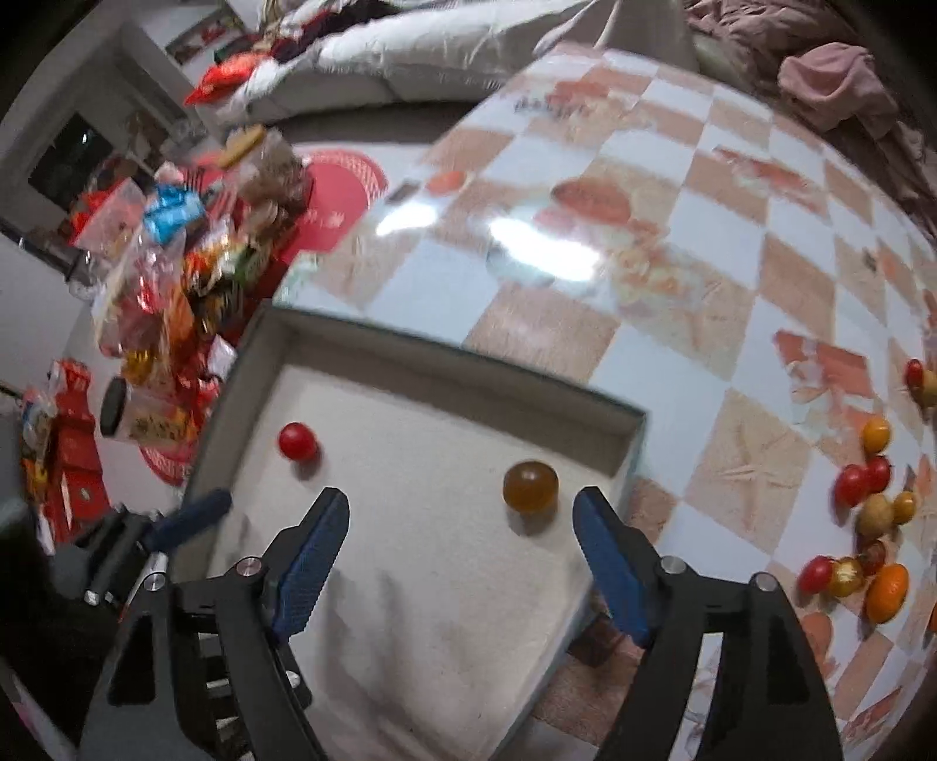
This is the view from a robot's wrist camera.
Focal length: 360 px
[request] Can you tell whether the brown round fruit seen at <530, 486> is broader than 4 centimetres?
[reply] No.
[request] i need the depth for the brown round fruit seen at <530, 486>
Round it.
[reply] 14 centimetres from the camera.
